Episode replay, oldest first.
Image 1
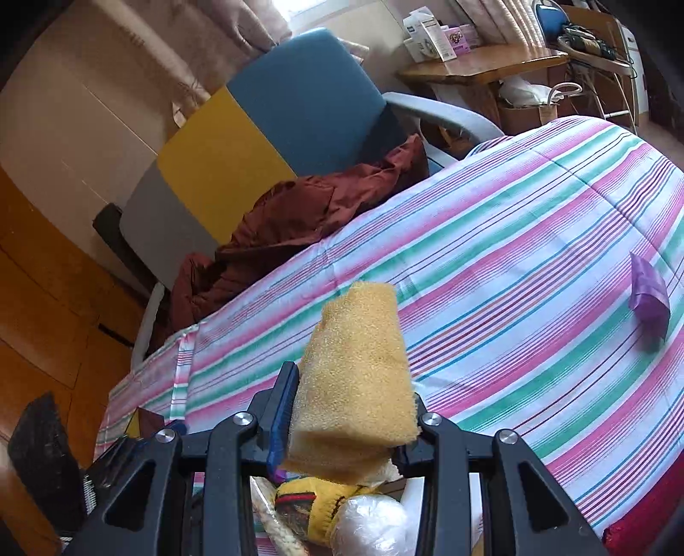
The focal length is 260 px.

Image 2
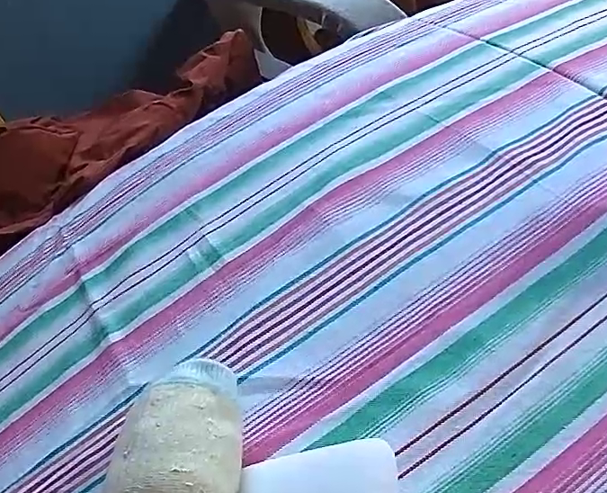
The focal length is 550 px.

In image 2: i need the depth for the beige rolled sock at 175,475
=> 0.158 m
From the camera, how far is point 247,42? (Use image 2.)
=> 0.574 m
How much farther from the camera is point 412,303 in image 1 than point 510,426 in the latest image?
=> 0.057 m
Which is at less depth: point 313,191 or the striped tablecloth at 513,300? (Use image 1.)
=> the striped tablecloth at 513,300
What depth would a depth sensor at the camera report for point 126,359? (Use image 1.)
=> 1.044 m
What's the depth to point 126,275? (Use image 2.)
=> 0.309 m
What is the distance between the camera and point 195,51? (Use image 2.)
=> 0.870 m
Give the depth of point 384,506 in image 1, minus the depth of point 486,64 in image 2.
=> -0.236 m
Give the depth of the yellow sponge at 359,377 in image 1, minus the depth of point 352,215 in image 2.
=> -0.209 m
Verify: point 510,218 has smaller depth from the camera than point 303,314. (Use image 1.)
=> yes
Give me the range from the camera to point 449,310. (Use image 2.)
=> 0.226 m
